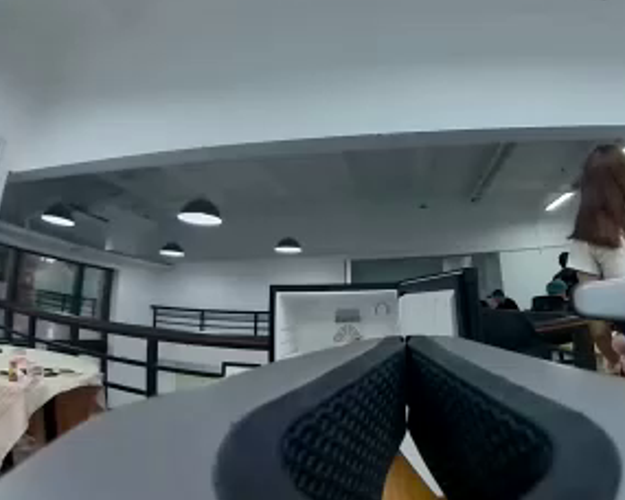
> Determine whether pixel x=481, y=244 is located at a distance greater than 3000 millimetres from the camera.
yep
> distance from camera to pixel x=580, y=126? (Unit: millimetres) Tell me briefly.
Pixel x=580, y=126 has a depth from the camera of 1531 millimetres.
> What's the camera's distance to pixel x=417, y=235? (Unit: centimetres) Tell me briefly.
From the lens, pixel x=417, y=235 is about 534.6 centimetres away.
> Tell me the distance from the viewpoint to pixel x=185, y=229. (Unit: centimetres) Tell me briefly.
From the lens, pixel x=185, y=229 is about 640.4 centimetres away.
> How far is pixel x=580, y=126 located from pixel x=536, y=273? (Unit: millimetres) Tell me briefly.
The distance of pixel x=580, y=126 from pixel x=536, y=273 is about 3936 millimetres.
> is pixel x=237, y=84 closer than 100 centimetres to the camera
nope
